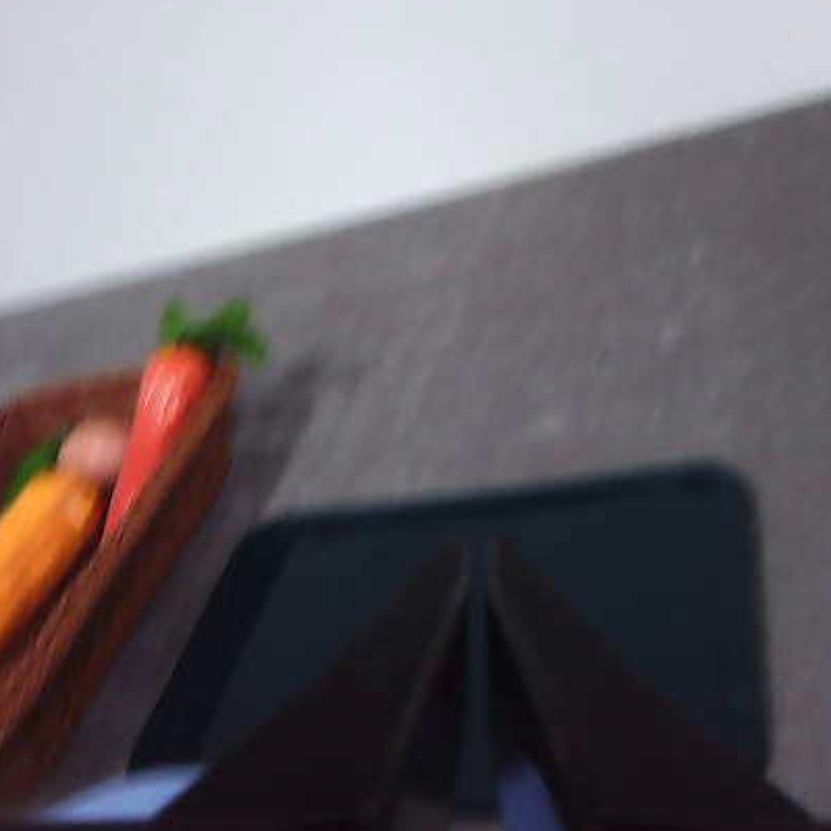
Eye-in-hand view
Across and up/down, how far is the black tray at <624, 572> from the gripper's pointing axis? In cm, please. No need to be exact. 6 centimeters to the right; 16 centimeters down
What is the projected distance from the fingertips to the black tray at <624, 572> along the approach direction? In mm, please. roughly 231 millimeters
